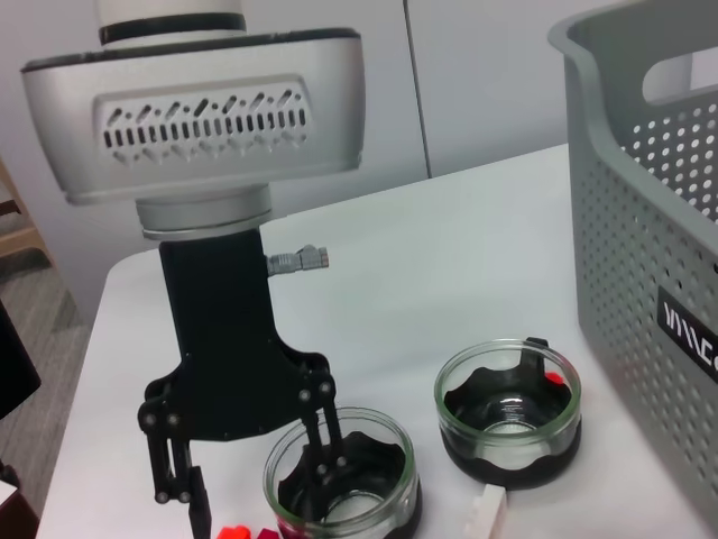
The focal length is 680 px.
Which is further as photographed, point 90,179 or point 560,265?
point 560,265

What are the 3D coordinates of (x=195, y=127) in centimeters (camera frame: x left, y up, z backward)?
(5.2, 4.4, -20.8)

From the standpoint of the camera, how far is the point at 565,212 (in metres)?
0.57

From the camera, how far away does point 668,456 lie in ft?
1.09

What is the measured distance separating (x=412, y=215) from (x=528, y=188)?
108mm

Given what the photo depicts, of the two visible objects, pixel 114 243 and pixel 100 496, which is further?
pixel 114 243

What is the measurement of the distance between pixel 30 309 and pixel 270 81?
219.0cm

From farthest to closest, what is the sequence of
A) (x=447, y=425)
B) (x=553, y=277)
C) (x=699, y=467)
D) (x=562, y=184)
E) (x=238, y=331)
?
1. (x=562, y=184)
2. (x=553, y=277)
3. (x=447, y=425)
4. (x=699, y=467)
5. (x=238, y=331)

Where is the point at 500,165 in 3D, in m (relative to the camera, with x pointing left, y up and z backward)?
(-0.132, 0.105, -0.663)

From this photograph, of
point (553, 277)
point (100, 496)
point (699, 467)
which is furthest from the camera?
point (553, 277)

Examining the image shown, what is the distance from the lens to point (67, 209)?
65.3 centimetres

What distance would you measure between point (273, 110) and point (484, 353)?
21.9 centimetres

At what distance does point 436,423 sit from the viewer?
0.40 metres

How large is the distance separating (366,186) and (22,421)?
1.39m

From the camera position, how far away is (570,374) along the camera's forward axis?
353 mm

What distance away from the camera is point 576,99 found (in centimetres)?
33.2

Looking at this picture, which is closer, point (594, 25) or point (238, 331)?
point (238, 331)

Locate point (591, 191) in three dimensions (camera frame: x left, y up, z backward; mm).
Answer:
(-115, 42, -349)

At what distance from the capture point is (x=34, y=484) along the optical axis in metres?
1.51

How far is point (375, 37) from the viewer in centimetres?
60.7

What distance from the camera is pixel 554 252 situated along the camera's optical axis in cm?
52.6

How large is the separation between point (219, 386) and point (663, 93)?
0.59 metres

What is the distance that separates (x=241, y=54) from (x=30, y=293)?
2.28m
